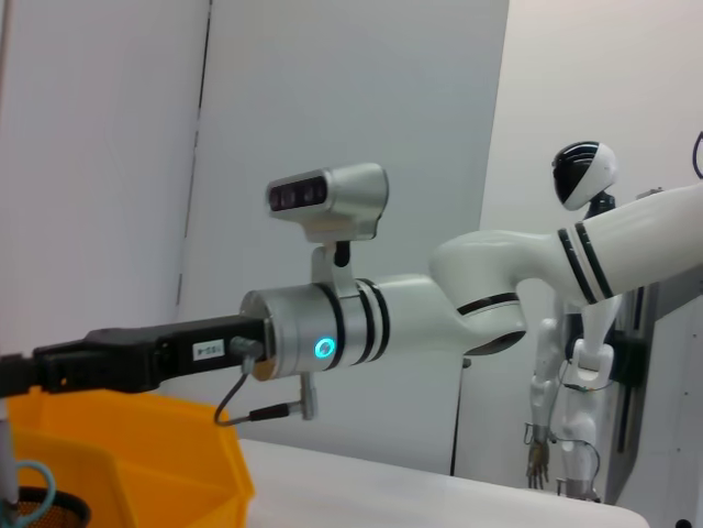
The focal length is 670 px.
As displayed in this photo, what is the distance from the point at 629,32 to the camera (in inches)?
101.85

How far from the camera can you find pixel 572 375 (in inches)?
73.34

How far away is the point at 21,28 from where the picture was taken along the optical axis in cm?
56.1

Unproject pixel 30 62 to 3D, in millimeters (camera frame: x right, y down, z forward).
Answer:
(-269, -175, 578)

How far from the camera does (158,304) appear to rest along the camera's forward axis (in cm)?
88.9

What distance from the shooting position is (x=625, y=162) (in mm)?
2614

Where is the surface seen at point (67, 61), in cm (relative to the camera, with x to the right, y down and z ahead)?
(-25.8, -19.2, 63.0)

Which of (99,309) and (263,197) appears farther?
(263,197)

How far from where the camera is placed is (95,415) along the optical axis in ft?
1.91

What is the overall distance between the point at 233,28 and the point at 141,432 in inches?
22.98

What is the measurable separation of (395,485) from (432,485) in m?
0.05

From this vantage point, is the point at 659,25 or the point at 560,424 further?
the point at 659,25

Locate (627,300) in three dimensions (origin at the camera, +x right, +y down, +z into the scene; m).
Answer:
(0.864, 0.104, 2.058)

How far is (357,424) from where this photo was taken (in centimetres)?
88.6

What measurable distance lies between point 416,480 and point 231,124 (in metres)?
0.53

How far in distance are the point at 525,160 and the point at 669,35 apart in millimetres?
688

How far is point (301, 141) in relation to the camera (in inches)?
35.54

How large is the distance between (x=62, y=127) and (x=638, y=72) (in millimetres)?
2479

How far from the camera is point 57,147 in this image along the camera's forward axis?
631mm

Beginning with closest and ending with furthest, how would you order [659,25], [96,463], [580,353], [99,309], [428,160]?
[96,463] < [99,309] < [428,160] < [580,353] < [659,25]

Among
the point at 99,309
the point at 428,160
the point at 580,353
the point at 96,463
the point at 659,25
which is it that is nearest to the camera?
the point at 96,463

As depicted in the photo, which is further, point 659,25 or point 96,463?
point 659,25

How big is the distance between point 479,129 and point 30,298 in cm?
55.4
